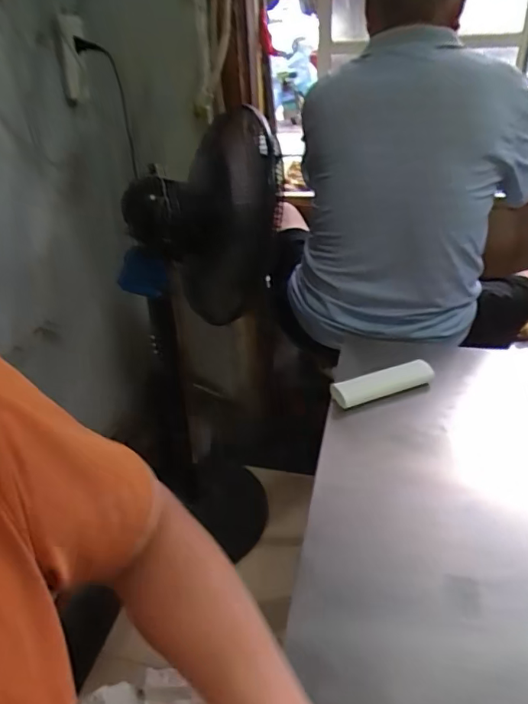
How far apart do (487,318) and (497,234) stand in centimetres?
33.2

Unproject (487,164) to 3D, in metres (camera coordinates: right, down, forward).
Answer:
(0.382, -0.320, 0.880)

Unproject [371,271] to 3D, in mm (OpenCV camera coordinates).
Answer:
(205, -153, 979)

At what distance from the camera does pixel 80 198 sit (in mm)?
1200

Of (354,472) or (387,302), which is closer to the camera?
(354,472)

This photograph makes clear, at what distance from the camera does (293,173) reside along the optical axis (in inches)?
67.60

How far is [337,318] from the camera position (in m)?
1.08

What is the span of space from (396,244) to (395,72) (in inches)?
11.24

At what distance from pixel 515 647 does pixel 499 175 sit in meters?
0.74

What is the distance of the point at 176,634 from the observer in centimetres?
42.1

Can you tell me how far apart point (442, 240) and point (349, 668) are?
69.7 cm

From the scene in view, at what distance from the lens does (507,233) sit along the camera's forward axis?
1399 millimetres

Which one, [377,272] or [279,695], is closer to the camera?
[279,695]

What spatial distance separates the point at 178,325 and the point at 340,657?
38.74 inches

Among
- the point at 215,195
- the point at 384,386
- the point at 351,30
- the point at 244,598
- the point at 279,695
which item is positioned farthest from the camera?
the point at 351,30

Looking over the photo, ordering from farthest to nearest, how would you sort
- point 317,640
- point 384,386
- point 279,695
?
point 384,386, point 317,640, point 279,695

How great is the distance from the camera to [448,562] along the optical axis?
1.838ft

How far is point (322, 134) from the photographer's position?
1.01 meters

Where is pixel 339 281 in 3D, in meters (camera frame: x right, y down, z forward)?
(0.153, -0.143, 1.039)

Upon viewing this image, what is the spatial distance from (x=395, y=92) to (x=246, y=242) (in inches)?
14.44

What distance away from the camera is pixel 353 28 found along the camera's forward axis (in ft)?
7.05

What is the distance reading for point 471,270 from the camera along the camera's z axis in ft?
3.30

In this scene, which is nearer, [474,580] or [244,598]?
[244,598]
